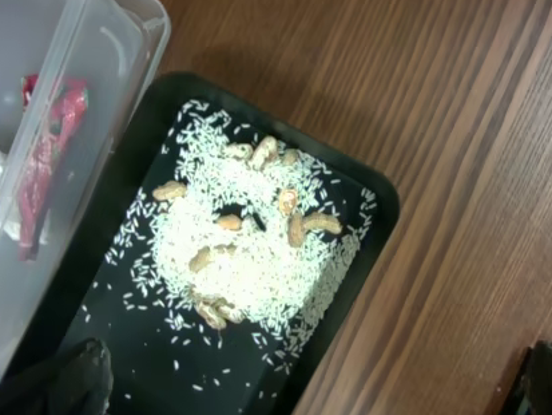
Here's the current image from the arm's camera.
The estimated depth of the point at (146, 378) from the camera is 13.4 inches.
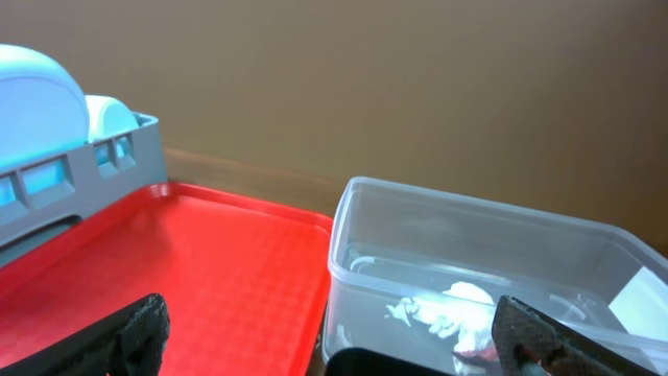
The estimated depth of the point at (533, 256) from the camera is 15.5 inches.
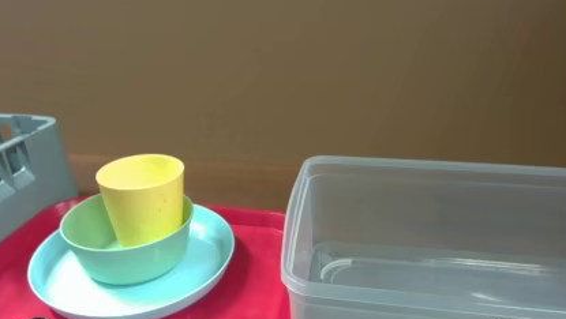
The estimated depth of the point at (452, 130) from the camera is 23.0 inches.
